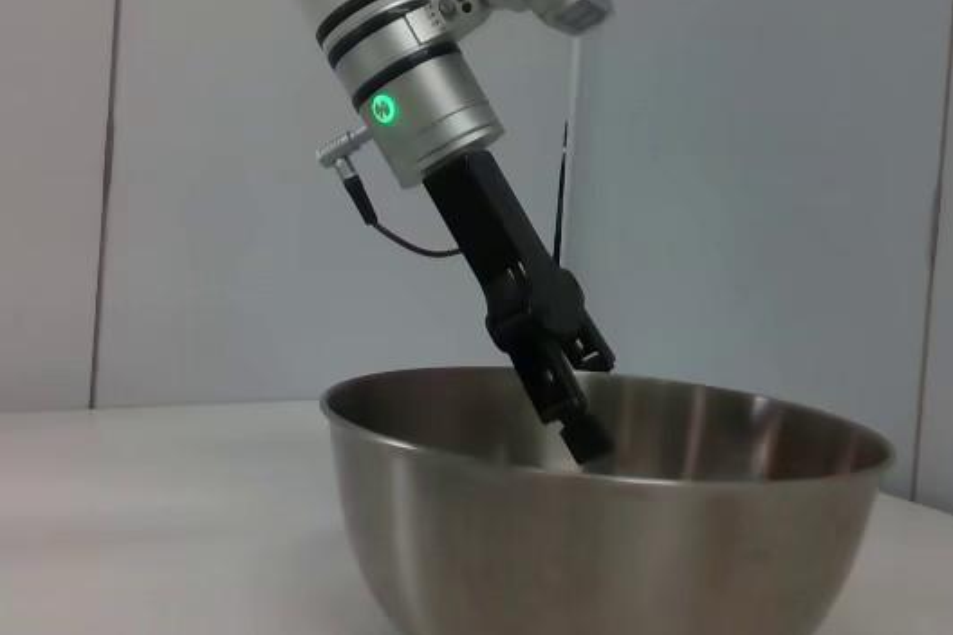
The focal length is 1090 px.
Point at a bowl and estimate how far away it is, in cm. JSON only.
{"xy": [693, 556], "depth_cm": 33.9}
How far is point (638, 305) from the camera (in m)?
0.929
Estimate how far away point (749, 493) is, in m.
0.340
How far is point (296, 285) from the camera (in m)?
0.899
